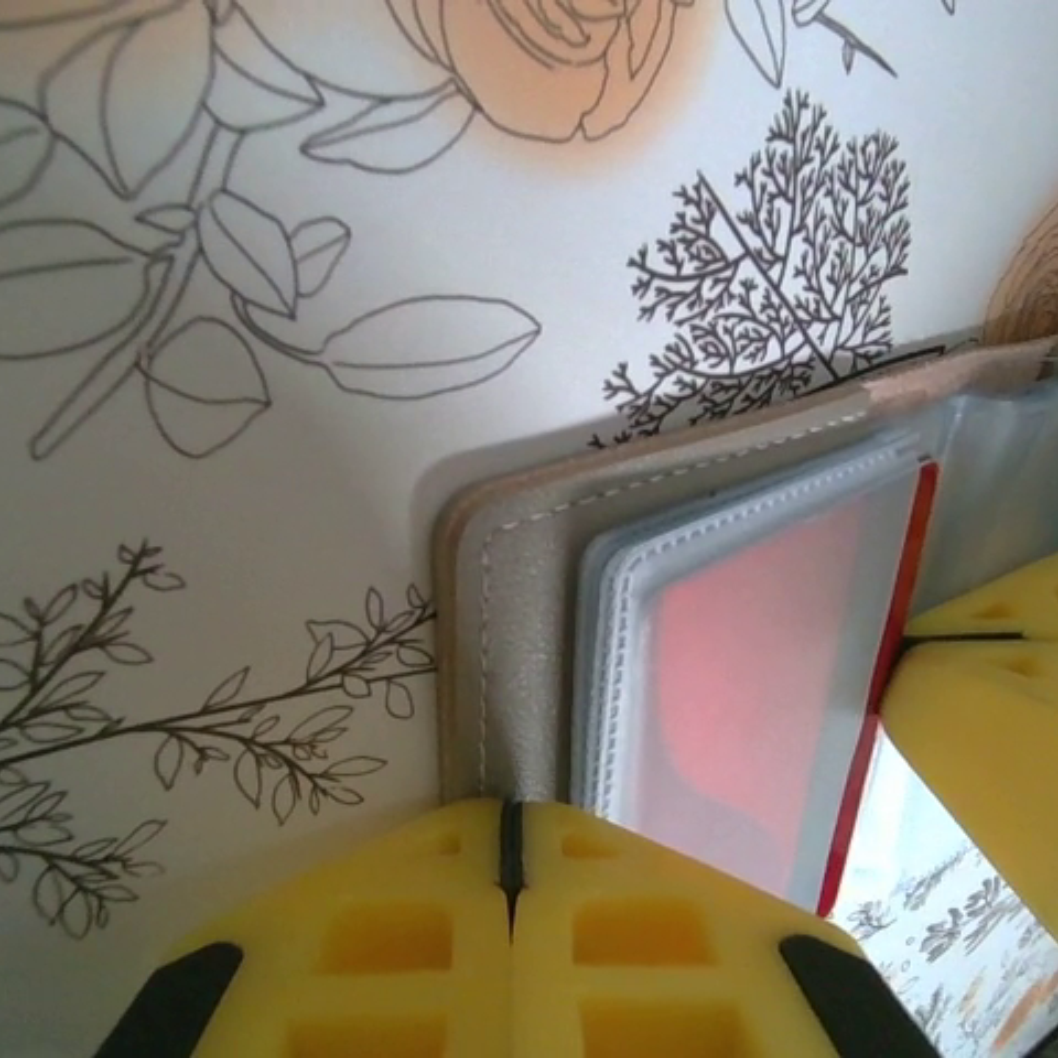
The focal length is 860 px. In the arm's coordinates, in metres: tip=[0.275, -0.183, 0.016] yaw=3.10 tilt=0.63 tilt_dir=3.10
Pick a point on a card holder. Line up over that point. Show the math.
Card holder: at (519, 640)
Where the gripper would land: (483, 818)
Offset right in the picture: about 0.002 m
Offset up in the picture: about 0.025 m
Picture right, in the arm's axes = (cos(yaw), sin(yaw)) = (cos(3.10), sin(3.10)) = (-0.999, 0.042)
Picture up, in the arm's axes = (-sin(yaw), cos(yaw)) = (-0.042, -0.999)
Move = offset right * picture right + offset up * picture up = 0.002 * (-0.999, 0.042) + 0.025 * (-0.042, -0.999) = (-0.003, -0.025) m
Goal = tip + move = (0.275, -0.183) + (-0.003, -0.025) = (0.272, -0.208) m
Distance to move = sqrt((-0.003)^2 + (-0.025)^2) = 0.025 m
Lined up before the move (within 0.02 m)? 0.025 >= 0.02, so no
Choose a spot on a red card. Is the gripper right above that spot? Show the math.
Red card: at (750, 662)
Where the gripper would land: (483, 818)
Offset right in the picture: about 0.031 m
Offset up in the picture: about 0.013 m
Picture right, in the arm's axes = (cos(yaw), sin(yaw)) = (cos(3.10), sin(3.10)) = (-0.999, 0.042)
Picture up, in the arm's axes = (-sin(yaw), cos(yaw)) = (-0.042, -0.999)
Move = offset right * picture right + offset up * picture up = 0.031 * (-0.999, 0.042) + 0.013 * (-0.042, -0.999) = (-0.032, -0.012) m
Goal = tip + move = (0.275, -0.183) + (-0.032, -0.012) = (0.243, -0.195) m
Distance to move = sqrt((-0.032)^2 + (-0.012)^2) = 0.034 m
Lined up (within 0.02 m)? 0.034 >= 0.02, so no
